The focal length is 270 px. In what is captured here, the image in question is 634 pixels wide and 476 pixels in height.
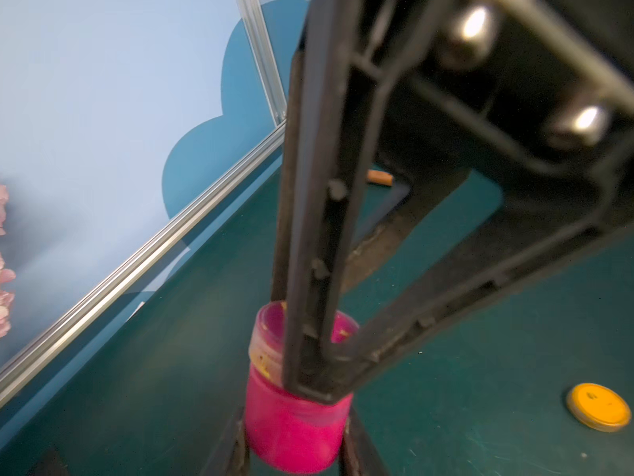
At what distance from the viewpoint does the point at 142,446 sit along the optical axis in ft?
0.916

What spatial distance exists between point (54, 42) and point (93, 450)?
503mm

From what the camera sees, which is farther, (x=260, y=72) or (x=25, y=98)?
(x=260, y=72)

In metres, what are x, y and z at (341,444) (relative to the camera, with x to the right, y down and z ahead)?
(0.008, 0.062, 0.082)

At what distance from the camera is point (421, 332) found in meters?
0.067

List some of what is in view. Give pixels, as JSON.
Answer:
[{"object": "pink paint jar", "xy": [293, 429]}]

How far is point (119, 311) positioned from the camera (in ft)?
1.451

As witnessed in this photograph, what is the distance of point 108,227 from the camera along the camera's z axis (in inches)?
16.81

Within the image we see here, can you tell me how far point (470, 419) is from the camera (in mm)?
253

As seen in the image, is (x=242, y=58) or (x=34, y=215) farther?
(x=242, y=58)

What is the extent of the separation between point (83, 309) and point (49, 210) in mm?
148

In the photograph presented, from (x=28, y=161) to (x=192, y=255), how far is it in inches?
10.86

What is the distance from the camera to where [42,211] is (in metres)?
0.352

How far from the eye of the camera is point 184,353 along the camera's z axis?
0.363 m

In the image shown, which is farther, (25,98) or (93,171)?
(93,171)

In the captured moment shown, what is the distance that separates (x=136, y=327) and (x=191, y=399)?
0.189 metres

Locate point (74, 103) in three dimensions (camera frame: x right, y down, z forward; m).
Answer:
(-0.356, -0.184, 0.371)

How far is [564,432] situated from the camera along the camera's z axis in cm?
23.6
